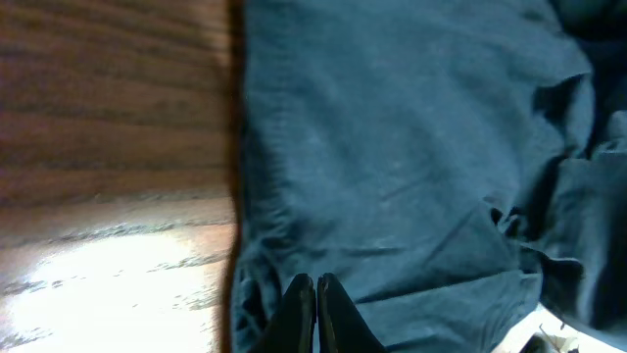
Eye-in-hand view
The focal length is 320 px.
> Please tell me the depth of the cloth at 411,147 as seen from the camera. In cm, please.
17.9 centimetres
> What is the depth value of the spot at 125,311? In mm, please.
100 millimetres
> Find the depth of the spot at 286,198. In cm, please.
12.7 centimetres
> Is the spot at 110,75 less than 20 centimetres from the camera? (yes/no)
yes
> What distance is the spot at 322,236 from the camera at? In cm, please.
14.7 centimetres
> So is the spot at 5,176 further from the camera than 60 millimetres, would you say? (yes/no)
yes
